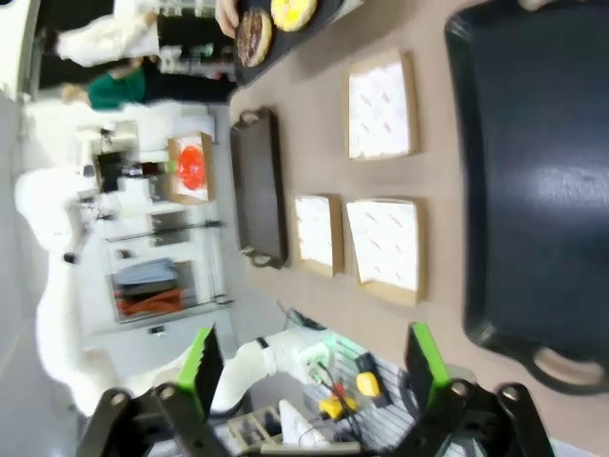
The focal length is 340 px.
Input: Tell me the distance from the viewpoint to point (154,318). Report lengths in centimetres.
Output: 375.0 cm
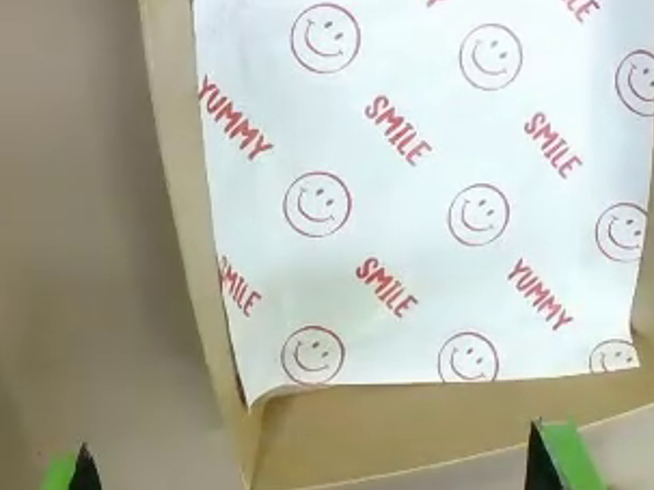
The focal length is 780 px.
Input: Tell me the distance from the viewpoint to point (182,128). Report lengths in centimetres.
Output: 19.1 cm
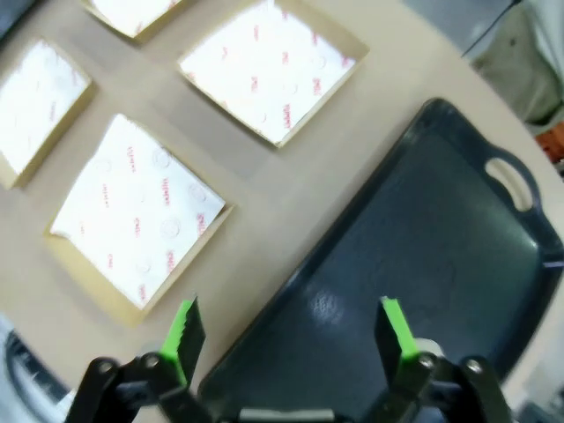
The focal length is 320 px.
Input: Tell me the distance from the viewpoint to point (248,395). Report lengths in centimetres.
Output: 27.1 cm
